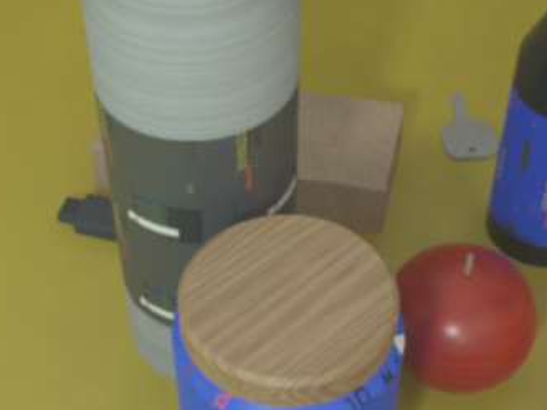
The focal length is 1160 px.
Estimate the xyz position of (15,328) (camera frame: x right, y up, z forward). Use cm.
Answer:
(-12.0, -5.7, 53.3)

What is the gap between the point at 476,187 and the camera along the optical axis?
59.5 centimetres

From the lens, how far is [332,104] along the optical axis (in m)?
0.591

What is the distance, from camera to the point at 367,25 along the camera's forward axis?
0.686 m

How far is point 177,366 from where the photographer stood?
38.5 centimetres

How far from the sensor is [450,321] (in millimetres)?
468

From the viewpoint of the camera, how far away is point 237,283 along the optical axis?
1.253 ft

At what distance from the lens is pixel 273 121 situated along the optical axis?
1.352ft

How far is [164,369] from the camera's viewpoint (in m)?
0.510
